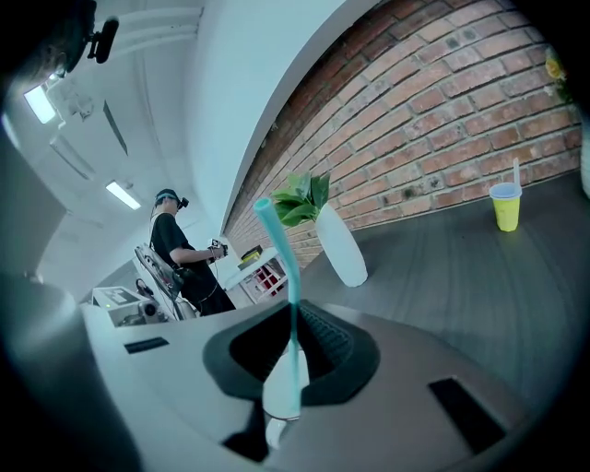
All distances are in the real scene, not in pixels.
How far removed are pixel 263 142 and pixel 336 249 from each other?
0.837 meters

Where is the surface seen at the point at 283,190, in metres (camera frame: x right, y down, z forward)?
(-0.025, -0.094, 0.301)

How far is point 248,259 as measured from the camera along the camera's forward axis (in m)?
1.273

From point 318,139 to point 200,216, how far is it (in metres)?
3.935

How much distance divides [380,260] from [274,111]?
2.413 ft

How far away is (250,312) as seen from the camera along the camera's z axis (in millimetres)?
82

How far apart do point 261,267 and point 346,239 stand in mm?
1030

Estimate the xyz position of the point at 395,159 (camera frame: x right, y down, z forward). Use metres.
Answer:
(0.338, -0.249, 0.378)

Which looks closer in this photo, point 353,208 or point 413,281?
point 413,281

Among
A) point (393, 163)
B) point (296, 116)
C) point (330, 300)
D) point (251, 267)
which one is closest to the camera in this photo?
point (330, 300)

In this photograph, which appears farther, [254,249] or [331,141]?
[254,249]

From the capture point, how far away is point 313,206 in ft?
0.857

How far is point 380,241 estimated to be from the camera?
0.422 metres

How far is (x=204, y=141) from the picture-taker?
3.809 feet

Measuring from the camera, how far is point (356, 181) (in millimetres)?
524

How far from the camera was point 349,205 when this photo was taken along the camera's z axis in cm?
60.2

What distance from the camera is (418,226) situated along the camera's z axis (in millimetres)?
354
